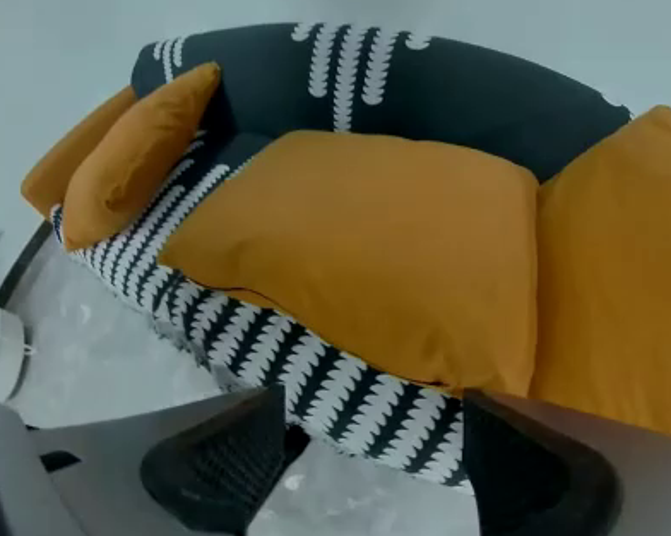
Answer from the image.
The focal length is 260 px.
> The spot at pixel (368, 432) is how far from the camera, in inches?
Around 13.5 inches
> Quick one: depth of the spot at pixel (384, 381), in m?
Around 0.367 metres
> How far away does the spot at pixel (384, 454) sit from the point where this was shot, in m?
Around 0.331 metres
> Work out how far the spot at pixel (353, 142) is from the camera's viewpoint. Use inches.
Around 15.7 inches
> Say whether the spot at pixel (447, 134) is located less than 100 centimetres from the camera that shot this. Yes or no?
Yes
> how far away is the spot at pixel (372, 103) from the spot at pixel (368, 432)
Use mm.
Around 628 millimetres
